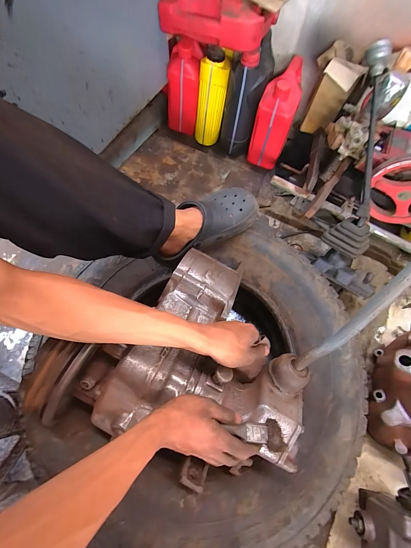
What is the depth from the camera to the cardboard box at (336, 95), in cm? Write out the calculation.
Opposite edges: (350, 62), (304, 132)
Actual size across the view ≈ 25.8 cm
Apparent size = √((350 − 304)² + (132 − 62)²) = 84 px
Focal length ≈ 250 px
Distance = focal length × actual size ÷ apparent size = 250 × 25.8 ÷ 84 = 76.8 cm
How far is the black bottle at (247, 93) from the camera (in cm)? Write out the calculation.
Opposite edges: (269, 31), (244, 152)
Actual size across the view ≈ 43.2 cm
Apparent size = √((269 − 244)² + (152 − 31)²) = 124 px
Distance = focal length × actual size ÷ apparent size = 250 × 43.2 ÷ 124 = 87.1 cm
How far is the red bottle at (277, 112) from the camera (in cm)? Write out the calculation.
Opposite edges: (297, 55), (257, 166)
Actual size across the view ≈ 40.9 cm
Apparent size = √((297 − 257)² + (166 − 55)²) = 118 px
Distance = focal length × actual size ÷ apparent size = 250 × 40.9 ÷ 118 = 86.7 cm
